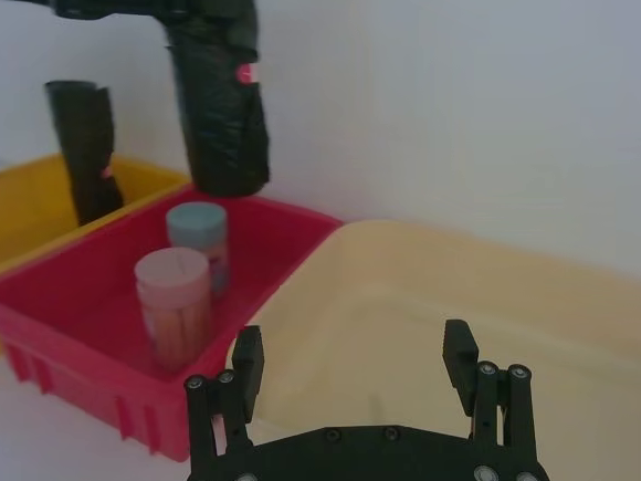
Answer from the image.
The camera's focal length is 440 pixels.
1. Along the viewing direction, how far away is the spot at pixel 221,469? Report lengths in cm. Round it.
10 centimeters
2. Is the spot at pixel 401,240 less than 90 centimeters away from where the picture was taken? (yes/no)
yes
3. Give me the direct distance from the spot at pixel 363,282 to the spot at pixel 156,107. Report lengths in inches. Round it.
11 inches
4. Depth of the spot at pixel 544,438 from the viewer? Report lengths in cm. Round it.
30 centimeters
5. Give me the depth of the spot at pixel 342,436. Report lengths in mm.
110 millimeters
